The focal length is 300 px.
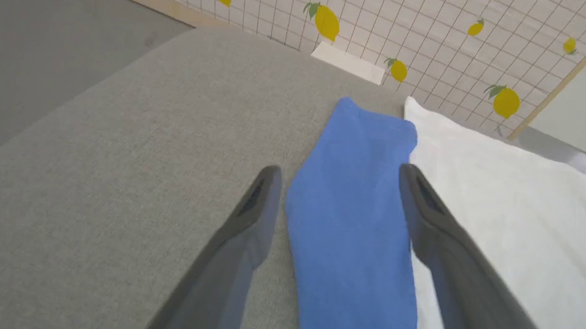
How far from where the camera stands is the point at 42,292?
0.210 metres

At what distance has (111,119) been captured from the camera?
1.011 ft

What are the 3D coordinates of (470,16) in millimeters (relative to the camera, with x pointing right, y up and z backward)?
(465, 393, -728)

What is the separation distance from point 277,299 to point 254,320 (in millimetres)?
20

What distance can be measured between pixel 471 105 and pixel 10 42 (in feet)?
4.555

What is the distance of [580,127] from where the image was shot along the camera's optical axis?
3.137ft

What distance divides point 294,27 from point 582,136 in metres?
1.109

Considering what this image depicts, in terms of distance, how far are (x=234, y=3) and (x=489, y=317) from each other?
1086mm

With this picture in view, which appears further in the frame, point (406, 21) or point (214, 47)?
point (406, 21)

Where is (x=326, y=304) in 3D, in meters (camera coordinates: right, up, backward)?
(0.025, -0.102, -0.222)

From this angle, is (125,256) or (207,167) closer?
(125,256)

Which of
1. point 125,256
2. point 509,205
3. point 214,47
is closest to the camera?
point 125,256

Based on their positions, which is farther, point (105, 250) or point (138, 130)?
point (138, 130)

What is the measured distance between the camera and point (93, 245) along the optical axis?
9.12 inches

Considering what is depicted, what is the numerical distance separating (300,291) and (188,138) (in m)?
0.180

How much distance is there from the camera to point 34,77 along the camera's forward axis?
0.852m

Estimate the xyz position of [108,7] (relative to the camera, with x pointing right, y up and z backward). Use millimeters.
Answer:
(-644, 551, -1091)

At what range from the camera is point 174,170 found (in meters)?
0.281

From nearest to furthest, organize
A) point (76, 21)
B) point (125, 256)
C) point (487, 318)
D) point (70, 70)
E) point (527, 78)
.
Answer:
point (487, 318) < point (125, 256) < point (527, 78) < point (70, 70) < point (76, 21)

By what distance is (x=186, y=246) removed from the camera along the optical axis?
23.9 centimetres

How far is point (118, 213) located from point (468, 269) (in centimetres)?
24.9

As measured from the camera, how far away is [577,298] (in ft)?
0.842

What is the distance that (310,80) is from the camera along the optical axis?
16.13 inches
